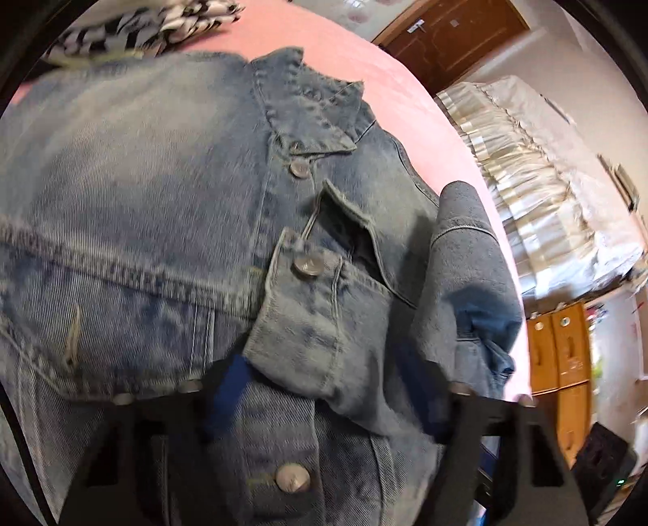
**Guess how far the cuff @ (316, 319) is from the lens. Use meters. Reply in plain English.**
Approximately 0.112 meters.

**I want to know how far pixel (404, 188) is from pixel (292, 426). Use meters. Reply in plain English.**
Approximately 0.217 meters.

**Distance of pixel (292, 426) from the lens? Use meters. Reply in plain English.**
Somewhere near 0.090 meters.

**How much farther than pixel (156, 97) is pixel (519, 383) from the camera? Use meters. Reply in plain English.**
About 0.161 meters.

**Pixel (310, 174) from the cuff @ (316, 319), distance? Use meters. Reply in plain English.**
Just about 0.096 meters.

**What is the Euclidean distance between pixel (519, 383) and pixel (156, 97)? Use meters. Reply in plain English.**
It's about 0.514 meters.

